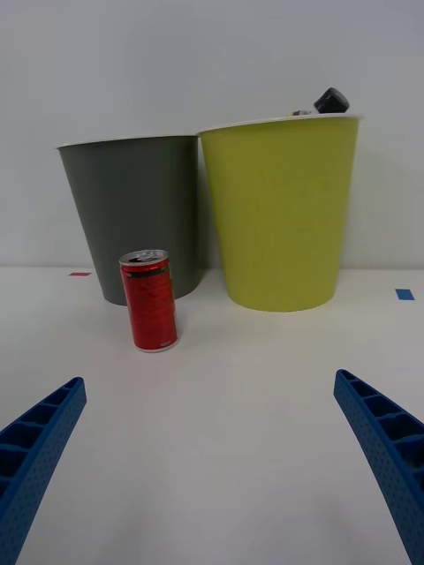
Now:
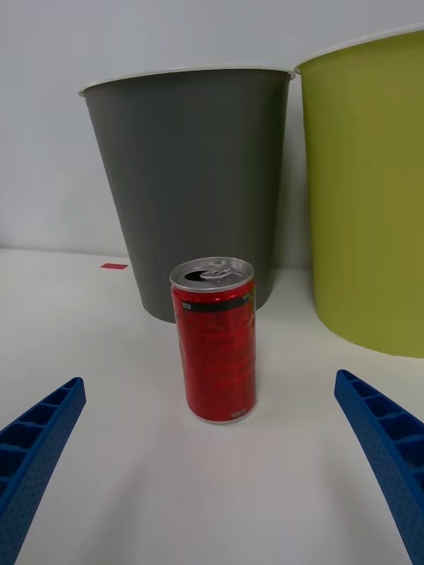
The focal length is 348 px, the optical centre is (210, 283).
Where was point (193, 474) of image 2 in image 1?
[136, 374]
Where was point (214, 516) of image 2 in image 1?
[147, 388]
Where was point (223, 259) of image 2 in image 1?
[151, 251]
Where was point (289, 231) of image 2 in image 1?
[213, 241]
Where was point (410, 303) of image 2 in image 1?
[273, 276]
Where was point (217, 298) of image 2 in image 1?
[146, 269]
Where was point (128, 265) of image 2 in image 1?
[91, 272]
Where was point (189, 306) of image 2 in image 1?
[130, 275]
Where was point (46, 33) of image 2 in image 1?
[24, 98]
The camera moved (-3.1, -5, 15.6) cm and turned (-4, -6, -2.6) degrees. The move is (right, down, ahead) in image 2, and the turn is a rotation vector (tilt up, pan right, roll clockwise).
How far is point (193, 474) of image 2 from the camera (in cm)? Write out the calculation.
Match in image 1: (136, 374)
Lens distortion: small
With the camera's turn undone = (136, 374) rotated by (4, 6, 2.6) degrees = (171, 345)
Parallax in y = 345 - 474 = -129 px
Pixels from centre = 345 - 283 = 62 px
Depth = (focal length × move down - pixels from centre × move ahead) / parallax = (348 × (-5) - 62 × 15.6) / (-129) = (-1740 - 967.2) / (-129) = -2707.2 / (-129) = 21.0 cm
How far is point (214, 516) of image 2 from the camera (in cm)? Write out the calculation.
Match in image 1: (147, 388)
Lens distortion: small
With the camera's turn undone = (147, 388) rotated by (4, 6, 2.6) degrees = (181, 359)
Parallax in y = 359 - 516 = -157 px
Pixels from centre = 359 - 283 = 76 px
Depth = (focal length × move down - pixels from centre × move ahead) / parallax = (348 × (-5) - 76 × 15.6) / (-157) = (-1740 - 1185.6) / (-157) = -2925.6 / (-157) = 18.6 cm
